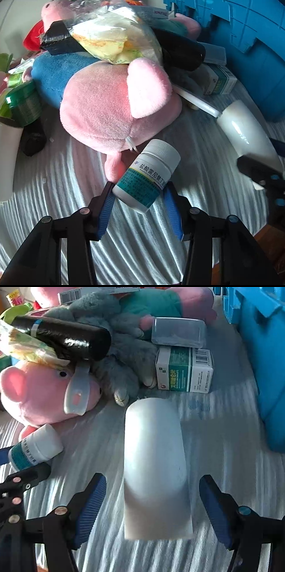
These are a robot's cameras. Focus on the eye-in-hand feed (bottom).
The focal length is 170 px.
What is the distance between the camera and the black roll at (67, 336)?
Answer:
0.113 m
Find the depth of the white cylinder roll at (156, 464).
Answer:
0.102 m
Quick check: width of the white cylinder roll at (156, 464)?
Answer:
0.041 m
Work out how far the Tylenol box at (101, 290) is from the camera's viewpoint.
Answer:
0.148 m
